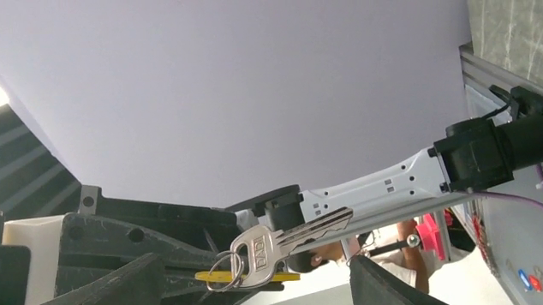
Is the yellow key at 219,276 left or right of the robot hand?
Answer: Left, that's it.
